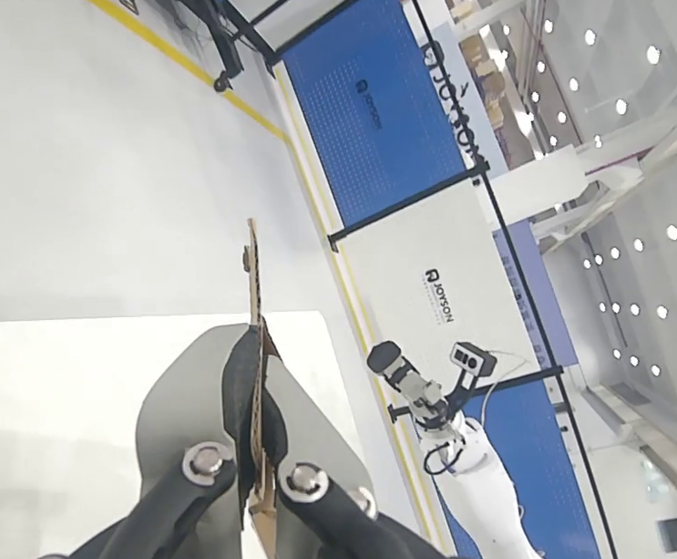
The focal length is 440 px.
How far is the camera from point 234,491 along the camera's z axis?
0.267ft

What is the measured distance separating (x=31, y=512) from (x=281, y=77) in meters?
3.972

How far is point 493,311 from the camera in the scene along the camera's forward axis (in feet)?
10.393

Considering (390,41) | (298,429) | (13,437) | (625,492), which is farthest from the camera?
(625,492)

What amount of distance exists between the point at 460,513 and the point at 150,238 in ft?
4.161

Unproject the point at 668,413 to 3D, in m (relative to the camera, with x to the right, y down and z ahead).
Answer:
(4.240, 1.710, 5.932)

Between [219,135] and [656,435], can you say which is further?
[656,435]

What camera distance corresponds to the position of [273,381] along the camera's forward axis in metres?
0.116

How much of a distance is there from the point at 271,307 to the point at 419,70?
86.53 inches

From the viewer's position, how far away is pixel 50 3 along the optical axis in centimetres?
148.0

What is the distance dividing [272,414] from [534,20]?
6.351 metres

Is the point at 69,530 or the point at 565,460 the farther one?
the point at 565,460

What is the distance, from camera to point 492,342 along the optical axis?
3.152 m

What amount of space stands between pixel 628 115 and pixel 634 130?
64.5 cm

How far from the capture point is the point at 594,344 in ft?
21.966

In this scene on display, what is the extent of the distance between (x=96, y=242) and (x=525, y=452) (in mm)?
2946

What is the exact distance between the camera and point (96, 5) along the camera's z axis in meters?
1.754

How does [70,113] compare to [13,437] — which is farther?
[70,113]

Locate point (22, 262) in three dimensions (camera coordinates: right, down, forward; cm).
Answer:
(-76.3, -5.6, 96.6)

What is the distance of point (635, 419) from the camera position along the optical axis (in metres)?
5.941

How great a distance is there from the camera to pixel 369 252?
3.491 m

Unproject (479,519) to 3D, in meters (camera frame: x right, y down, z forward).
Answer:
(0.236, 0.388, 0.695)

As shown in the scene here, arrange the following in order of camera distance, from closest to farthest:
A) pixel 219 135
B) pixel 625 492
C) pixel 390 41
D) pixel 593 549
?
1. pixel 219 135
2. pixel 593 549
3. pixel 390 41
4. pixel 625 492
